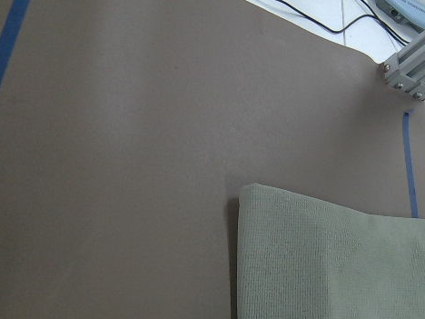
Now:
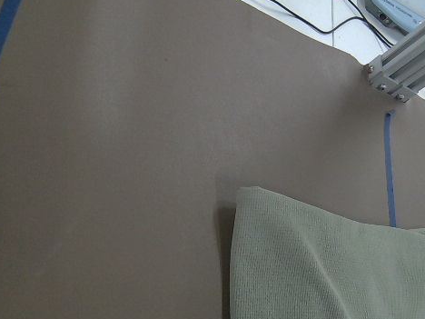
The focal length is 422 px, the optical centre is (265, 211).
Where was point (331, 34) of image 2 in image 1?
[342, 34]
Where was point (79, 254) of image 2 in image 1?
[93, 273]
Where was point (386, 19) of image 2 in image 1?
[398, 15]
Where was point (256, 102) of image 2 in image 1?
[270, 107]
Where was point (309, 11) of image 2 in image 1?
[319, 11]
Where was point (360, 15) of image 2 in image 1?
[371, 13]
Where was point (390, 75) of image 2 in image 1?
[407, 73]
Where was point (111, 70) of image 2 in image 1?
[120, 81]
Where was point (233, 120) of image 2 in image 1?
[247, 127]
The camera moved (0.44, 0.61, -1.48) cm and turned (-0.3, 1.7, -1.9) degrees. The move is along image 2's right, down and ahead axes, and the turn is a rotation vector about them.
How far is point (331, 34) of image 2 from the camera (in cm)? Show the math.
Same point in image 1: (342, 34)
Lens distortion: small
Corrected for the turn = (342, 34) rotated by (0.3, -1.7, 1.9) degrees = (335, 35)
Shift in x = 335 - 331 = 4 px, too small to triangulate
Depth by eye ~ 70.2 cm
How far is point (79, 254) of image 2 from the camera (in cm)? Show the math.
Same point in image 1: (93, 273)
Lens distortion: small
Corrected for the turn = (93, 273) rotated by (0.3, -1.7, 1.9) degrees = (76, 266)
Shift in y = 266 - 254 = 12 px
Pixels from centre = 266 - 211 = 55 px
Depth = (focal length * move down - pixels from centre * move ahead) / shift = (422 * 0.61 - 55 * (-1.48)) / 12 = (257.42 - (-81.4)) / 12 = 338.82 / 12 = 28.2 cm
